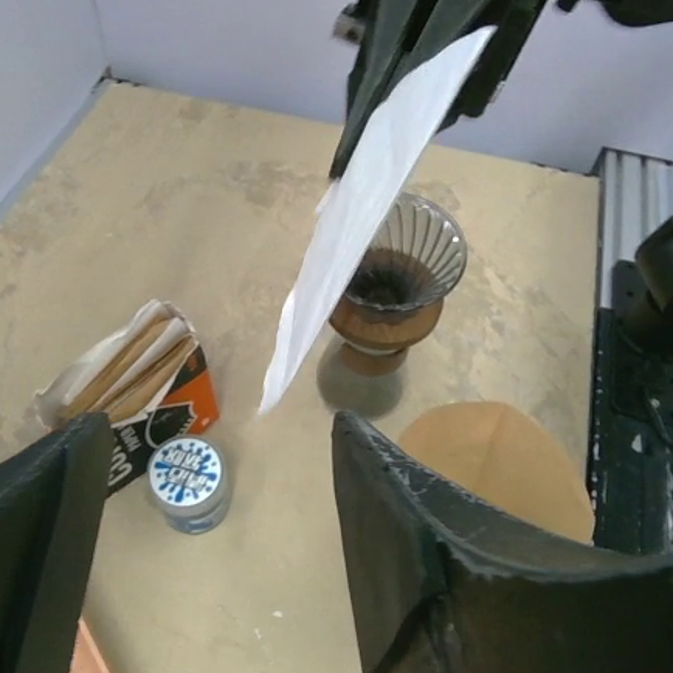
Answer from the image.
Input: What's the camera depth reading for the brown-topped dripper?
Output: 16.8 inches
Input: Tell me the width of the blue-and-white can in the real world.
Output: 2.5 inches
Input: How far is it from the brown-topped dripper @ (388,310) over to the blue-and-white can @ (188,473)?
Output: 8.2 inches
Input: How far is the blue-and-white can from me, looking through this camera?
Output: 19.4 inches
